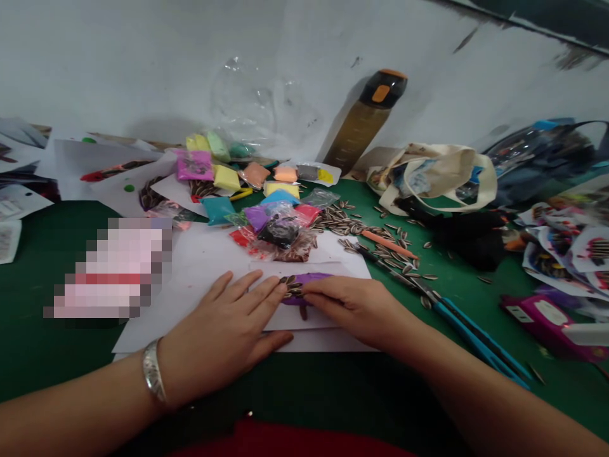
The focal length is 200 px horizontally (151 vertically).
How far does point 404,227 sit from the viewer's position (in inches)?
16.72

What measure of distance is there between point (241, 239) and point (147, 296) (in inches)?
5.49

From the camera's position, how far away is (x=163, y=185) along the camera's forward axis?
28.0 cm

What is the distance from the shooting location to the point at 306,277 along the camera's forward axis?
0.909ft

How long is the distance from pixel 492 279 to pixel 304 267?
0.341 m

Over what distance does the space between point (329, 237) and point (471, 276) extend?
0.866 feet

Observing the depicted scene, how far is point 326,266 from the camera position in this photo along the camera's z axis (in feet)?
0.974

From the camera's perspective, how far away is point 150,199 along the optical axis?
0.268m

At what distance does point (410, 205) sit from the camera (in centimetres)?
44.3

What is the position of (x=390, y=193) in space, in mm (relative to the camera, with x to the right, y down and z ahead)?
(179, -99, 441)

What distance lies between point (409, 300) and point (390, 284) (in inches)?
1.40

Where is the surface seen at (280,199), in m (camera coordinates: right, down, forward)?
(-0.042, -0.066, 0.335)

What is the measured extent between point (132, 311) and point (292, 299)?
0.567 ft

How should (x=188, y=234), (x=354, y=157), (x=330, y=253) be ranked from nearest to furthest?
(x=188, y=234), (x=330, y=253), (x=354, y=157)

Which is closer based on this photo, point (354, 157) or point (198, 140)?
point (198, 140)

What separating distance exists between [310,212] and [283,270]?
0.135 metres

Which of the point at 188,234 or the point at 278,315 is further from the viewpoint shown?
the point at 188,234

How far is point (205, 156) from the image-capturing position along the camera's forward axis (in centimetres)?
31.8

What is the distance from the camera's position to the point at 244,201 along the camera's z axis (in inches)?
13.92

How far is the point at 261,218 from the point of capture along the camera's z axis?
29.8 centimetres

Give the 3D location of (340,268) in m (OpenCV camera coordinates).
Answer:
(0.052, 0.079, 0.300)

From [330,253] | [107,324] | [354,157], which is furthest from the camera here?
[354,157]
